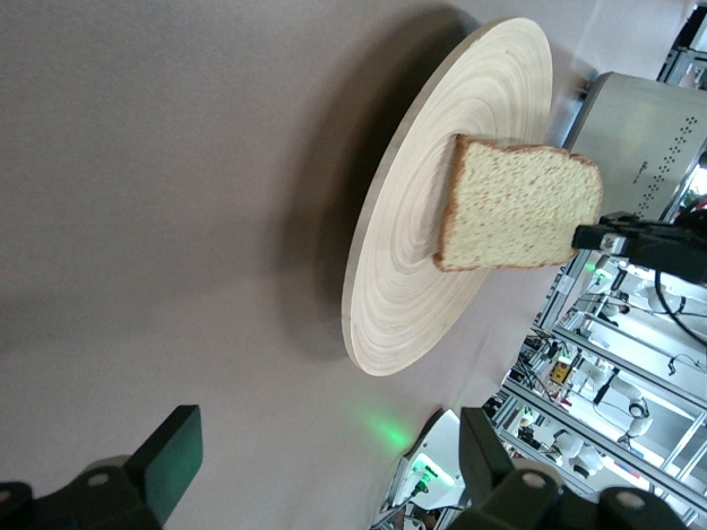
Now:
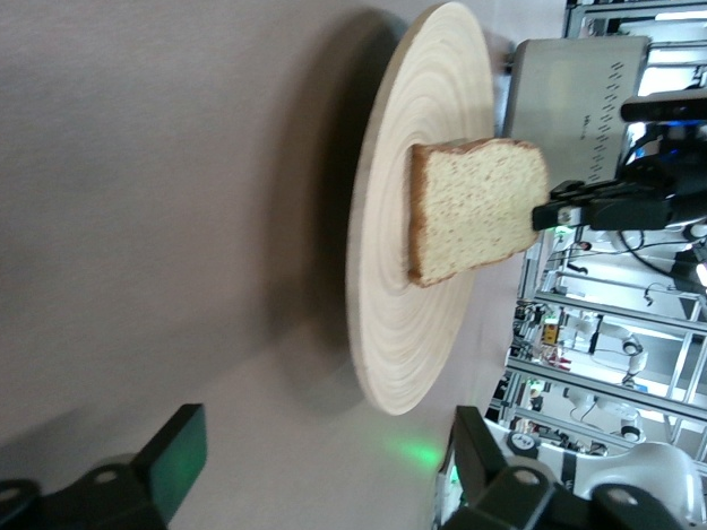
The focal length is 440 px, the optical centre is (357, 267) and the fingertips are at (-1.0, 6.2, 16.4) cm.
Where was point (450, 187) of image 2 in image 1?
[488, 181]
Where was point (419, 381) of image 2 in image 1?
[400, 355]
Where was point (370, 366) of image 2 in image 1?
[354, 320]
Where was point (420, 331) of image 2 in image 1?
[415, 313]
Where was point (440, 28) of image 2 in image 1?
[507, 40]
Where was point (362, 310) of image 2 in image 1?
[360, 267]
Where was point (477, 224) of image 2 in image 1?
[512, 225]
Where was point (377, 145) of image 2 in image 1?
[410, 128]
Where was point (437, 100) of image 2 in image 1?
[490, 106]
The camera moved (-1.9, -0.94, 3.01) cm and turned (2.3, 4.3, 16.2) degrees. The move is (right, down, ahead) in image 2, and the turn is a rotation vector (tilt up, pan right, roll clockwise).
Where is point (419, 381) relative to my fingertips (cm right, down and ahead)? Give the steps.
Same point in image 1: (400, 355)
Lens distortion: small
With the camera's turn undone = (400, 355) rotated by (-2.3, -4.3, -16.2) degrees = (393, 362)
Shift in x = 393 - 419 = -26 px
Pixels from centre = 393 - 357 = 36 px
Depth = (focal length * move right - pixels from centre * move ahead) / shift = (440 * (-1.9) - 36 * 3.01) / (-26) = (-836 - 108.36) / (-26) = -944.36 / (-26) = 36.3 cm
Right of the camera = (x - centre x) * depth / focal length = (419 - 357) * 36.3 / 440 = 5.1 cm
Down from the camera = (y - centre y) * depth / focal length = (381 - 267) * 36.3 / 440 = 9.4 cm
Offset = (right, down, depth) - fingertips = (5.1, 9.4, 36.3) - (-1.0, 6.2, 16.4) = (6.1, 3.2, 19.9) cm
If I closed now, would that point be between the fingertips? no
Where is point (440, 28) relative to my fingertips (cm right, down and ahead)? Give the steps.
Same point in image 1: (507, 40)
Lens distortion: small
With the camera's turn undone = (507, 40) rotated by (-2.3, -4.3, -16.2) degrees = (405, 38)
Shift in x = 405 - 440 = -35 px
Pixels from centre = 405 - 357 = 48 px
Depth = (focal length * move right - pixels from centre * move ahead) / shift = (440 * (-1.9) - 48 * 3.01) / (-35) = (-836 - 144.48) / (-35) = -980.48 / (-35) = 28.0 cm
Right of the camera = (x - centre x) * depth / focal length = (440 - 357) * 28.0 / 440 = 5.3 cm
Down from the camera = (y - centre y) * depth / focal length = (28 - 267) * 28.0 / 440 = -15.2 cm
Offset = (right, down, depth) - fingertips = (5.3, -15.2, 28.0) - (-1.0, 6.2, 16.4) = (6.3, -21.4, 11.6) cm
If I closed now, would that point be between the fingertips? no
